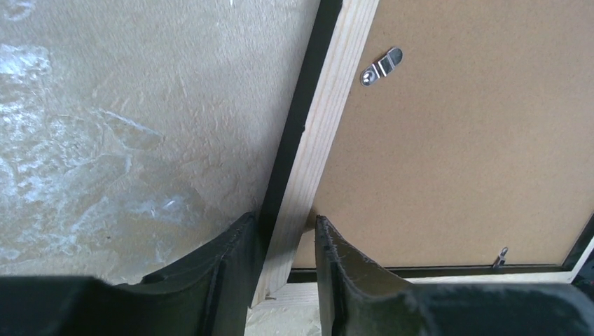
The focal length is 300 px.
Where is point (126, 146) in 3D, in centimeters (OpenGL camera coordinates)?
(-6.8, 0.9, -11.7)

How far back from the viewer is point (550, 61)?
0.18m

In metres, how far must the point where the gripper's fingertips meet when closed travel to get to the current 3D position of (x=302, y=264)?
0.03

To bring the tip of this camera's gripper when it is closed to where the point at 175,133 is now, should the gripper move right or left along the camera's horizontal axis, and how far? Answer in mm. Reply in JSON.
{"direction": "left", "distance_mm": 43}

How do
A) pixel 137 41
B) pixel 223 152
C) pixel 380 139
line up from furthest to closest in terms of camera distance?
pixel 380 139, pixel 223 152, pixel 137 41

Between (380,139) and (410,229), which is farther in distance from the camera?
(410,229)

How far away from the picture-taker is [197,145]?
0.418 ft

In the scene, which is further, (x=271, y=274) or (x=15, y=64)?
(x=271, y=274)

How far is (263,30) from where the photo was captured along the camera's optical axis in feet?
0.40

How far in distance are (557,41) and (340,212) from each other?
16.2 centimetres

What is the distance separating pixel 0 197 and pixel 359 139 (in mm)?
145

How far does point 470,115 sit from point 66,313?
190 mm

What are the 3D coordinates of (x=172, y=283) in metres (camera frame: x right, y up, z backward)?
(-0.029, -0.025, -0.067)

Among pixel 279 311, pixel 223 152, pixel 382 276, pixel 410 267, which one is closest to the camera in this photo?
pixel 382 276

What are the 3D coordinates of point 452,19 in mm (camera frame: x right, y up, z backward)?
(72, 72, -142)

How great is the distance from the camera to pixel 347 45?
11.8 centimetres

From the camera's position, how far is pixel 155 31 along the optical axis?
0.350 ft

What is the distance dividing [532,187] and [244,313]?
226mm

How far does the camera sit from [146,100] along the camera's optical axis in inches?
4.47

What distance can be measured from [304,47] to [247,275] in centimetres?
10.1

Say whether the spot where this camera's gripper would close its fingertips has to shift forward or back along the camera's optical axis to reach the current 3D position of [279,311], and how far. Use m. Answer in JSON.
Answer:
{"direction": "forward", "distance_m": 0.034}

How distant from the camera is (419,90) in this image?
0.494 ft

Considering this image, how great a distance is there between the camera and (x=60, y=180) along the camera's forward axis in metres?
0.11

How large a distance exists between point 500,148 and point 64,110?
0.23 metres

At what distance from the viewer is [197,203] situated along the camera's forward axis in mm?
137

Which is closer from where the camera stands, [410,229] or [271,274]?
[271,274]

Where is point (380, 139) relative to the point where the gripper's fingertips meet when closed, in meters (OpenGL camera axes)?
(0.048, 0.040, -0.005)
